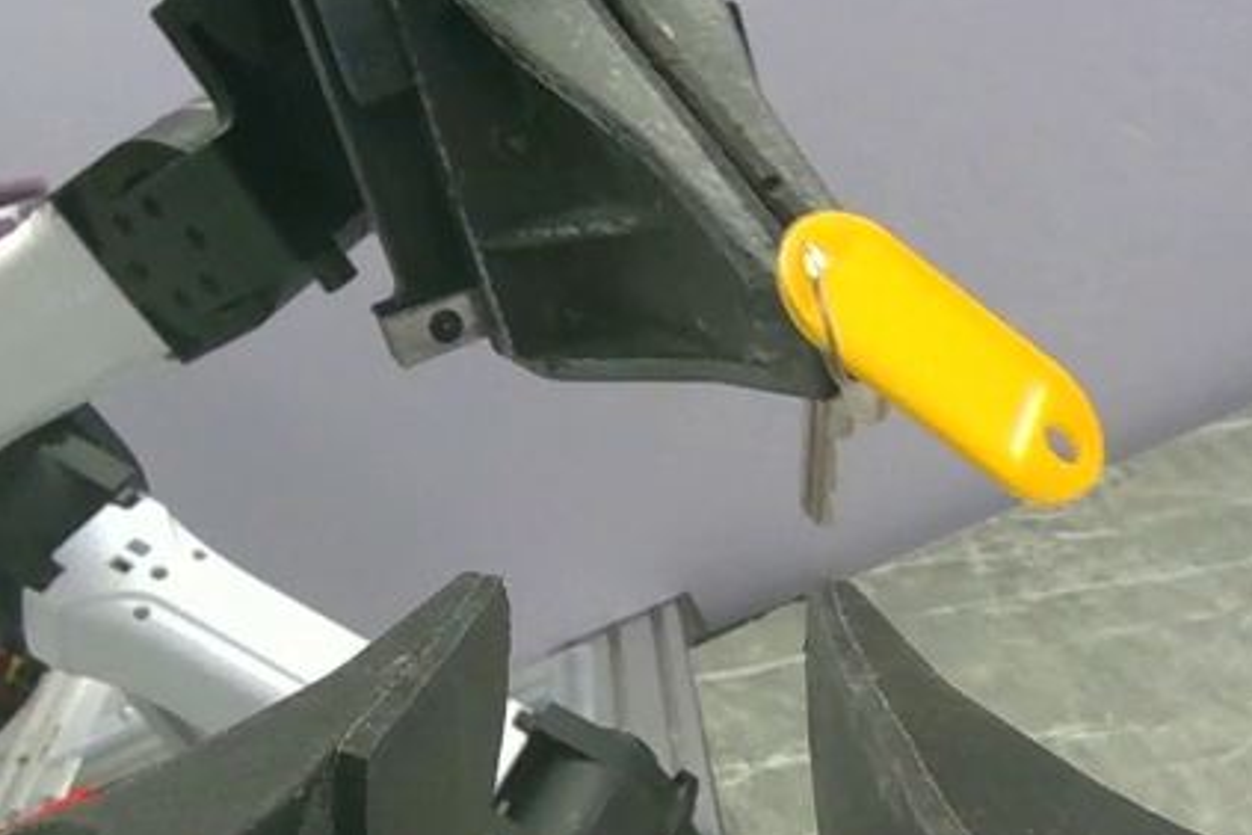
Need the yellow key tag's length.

4.8 centimetres

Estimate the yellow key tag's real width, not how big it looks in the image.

1.6 centimetres

